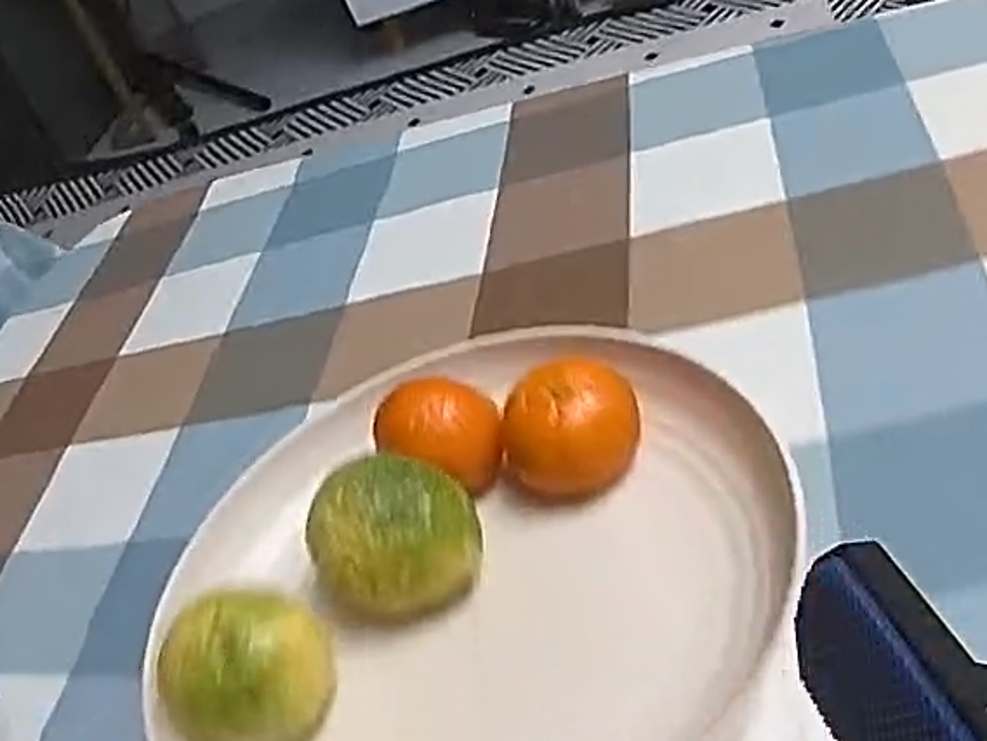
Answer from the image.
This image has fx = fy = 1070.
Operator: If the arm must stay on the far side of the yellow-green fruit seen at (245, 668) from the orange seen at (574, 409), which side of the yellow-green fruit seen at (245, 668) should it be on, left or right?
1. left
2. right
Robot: 1
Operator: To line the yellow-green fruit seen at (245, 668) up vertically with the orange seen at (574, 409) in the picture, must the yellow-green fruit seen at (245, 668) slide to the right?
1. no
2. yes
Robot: 2
